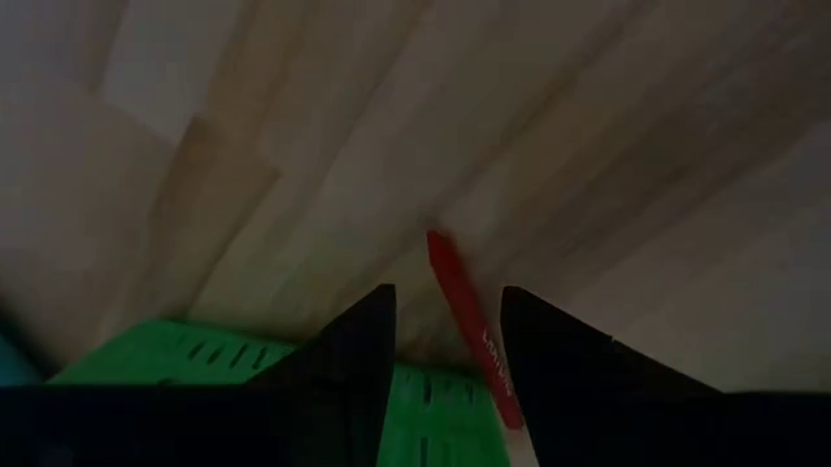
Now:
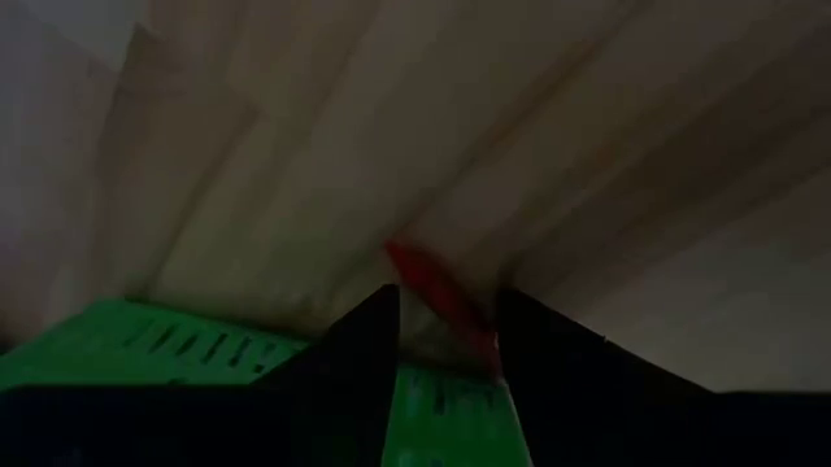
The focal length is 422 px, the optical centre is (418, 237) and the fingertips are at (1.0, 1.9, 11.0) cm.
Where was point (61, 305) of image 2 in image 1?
[109, 327]
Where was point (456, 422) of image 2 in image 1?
[441, 409]
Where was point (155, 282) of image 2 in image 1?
[193, 304]
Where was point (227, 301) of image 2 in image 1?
[251, 318]
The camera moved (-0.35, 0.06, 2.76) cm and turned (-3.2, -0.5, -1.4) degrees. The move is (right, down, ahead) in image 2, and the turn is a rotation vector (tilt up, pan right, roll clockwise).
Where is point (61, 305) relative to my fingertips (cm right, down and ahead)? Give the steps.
Same point in image 1: (109, 327)
Lens distortion: small
With the camera's turn undone = (109, 327) rotated by (3.2, 0.5, 1.4) degrees = (116, 295)
Parallax in x = 116 - 61 = 55 px
Pixels from centre = 116 - 418 = -302 px
Depth = (focal length × move right - pixels from centre × move ahead) / parallax = (422 × (-0.35) - (-302) × 2.76) / 55 = (-147.7 - (-833.52)) / 55 = 685.82 / 55 = 12.5 cm
Right of the camera ≈ -10.7 cm
Down from the camera ≈ 2.1 cm
From the fingertips = (right, down, depth) - fingertips = (-10.7, 2.1, 12.5) - (1.0, 1.9, 11.0) = (-11.7, 0.2, 1.5) cm
Is that point where the fingertips would close? no
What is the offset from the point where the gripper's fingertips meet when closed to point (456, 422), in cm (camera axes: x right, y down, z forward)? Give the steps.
Same point in image 1: (441, 409)
Lens distortion: small
With the camera's turn undone = (441, 409) rotated by (3.2, 0.5, 1.4) degrees = (440, 383)
Parallax in y = 383 - 422 = -39 px
Pixels from centre = 383 - 237 = 146 px
Depth = (focal length × move down - pixels from centre × move ahead) / parallax = (422 × 0.06 - 146 × 2.76) / (-39) = (25.32 - 402.96) / (-39) = -377.64 / (-39) = 9.7 cm
Right of the camera = (x - centre x) × depth / focal length = (456 - 418) × 9.7 / 422 = 0.9 cm
Down from the camera = (y - centre y) × depth / focal length = (422 - 237) × 9.7 / 422 = 4.3 cm
From the fingertips = (right, down, depth) - fingertips = (0.9, 4.3, 9.7) - (1.0, 1.9, 11.0) = (-0.1, 2.4, -1.3) cm
Is that point where the fingertips would close? no
